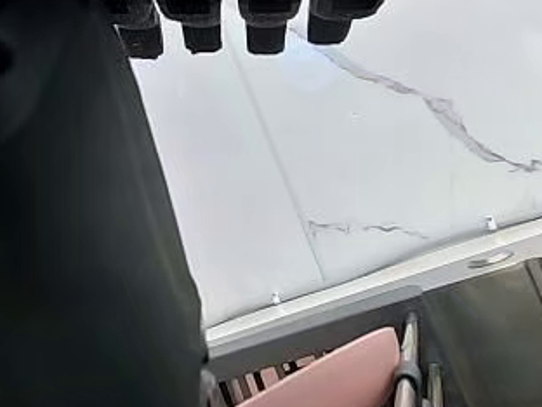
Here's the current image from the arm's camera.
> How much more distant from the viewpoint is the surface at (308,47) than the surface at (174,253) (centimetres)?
approx. 44.1 centimeters
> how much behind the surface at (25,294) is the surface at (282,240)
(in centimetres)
approx. 48.2 centimeters
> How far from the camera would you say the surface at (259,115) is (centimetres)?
approx. 53.3 centimeters
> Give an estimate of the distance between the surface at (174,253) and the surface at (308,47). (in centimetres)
approx. 47.3 centimeters
